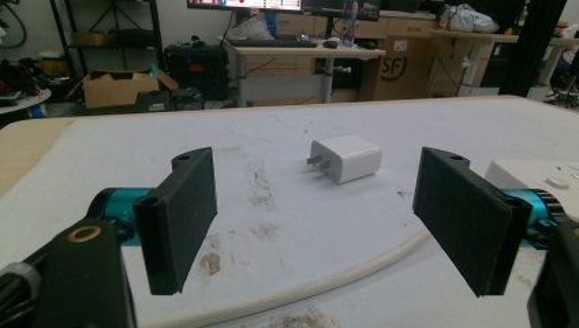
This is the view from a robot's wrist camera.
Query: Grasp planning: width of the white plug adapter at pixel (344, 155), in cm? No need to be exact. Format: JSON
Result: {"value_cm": 6}
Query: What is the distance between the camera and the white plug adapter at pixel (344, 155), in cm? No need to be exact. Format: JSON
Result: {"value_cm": 26}
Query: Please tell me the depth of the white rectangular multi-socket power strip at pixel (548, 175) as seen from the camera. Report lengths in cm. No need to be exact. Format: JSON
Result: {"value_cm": 24}
